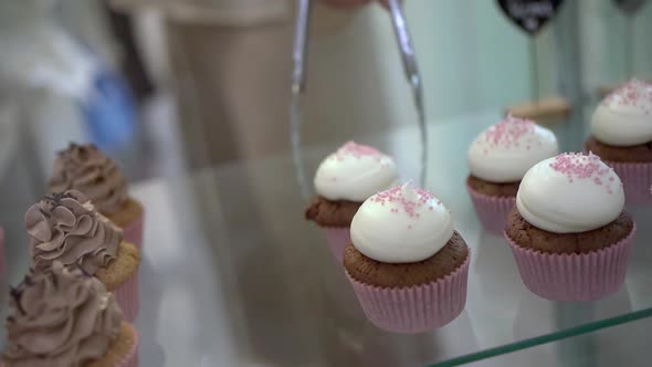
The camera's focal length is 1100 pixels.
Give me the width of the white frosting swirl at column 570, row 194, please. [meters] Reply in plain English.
Maybe 0.056 m.

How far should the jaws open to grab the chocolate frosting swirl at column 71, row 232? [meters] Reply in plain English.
Somewhere near 0.055 m.

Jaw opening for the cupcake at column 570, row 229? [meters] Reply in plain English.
The cupcake at column 570, row 229: about 0.069 m.

